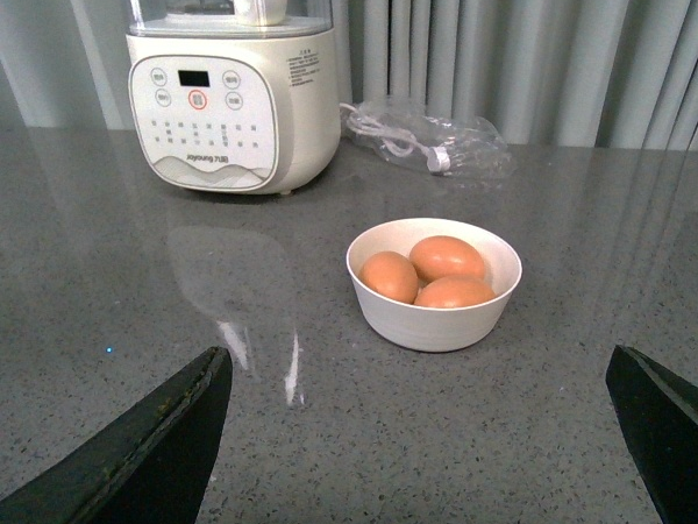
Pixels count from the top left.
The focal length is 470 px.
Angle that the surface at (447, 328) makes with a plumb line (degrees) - 15°
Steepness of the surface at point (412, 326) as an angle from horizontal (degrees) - 75°
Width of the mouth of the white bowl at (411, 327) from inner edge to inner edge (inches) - 4.3in
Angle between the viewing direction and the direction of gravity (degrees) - 59°
